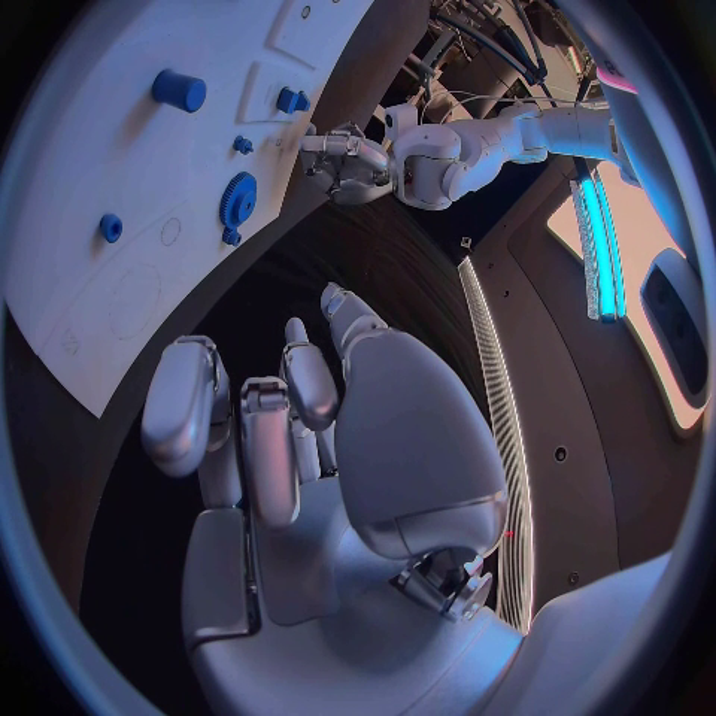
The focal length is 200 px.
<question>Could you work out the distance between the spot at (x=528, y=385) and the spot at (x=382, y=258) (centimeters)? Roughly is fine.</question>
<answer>Measured point to point, the spot at (x=528, y=385) and the spot at (x=382, y=258) are 138 centimeters apart.</answer>
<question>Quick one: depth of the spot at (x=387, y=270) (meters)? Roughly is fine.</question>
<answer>From the viewpoint of this photo, the spot at (x=387, y=270) is 1.37 meters away.</answer>
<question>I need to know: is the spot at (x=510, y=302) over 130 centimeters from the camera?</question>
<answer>yes</answer>
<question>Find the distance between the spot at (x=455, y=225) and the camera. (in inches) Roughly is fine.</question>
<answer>The distance between the lens and the spot at (x=455, y=225) is 96 inches.</answer>
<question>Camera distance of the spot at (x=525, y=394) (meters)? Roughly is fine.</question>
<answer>From where the picture was taken, the spot at (x=525, y=394) is about 1.18 meters away.</answer>
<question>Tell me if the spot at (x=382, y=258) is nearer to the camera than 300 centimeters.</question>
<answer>yes</answer>
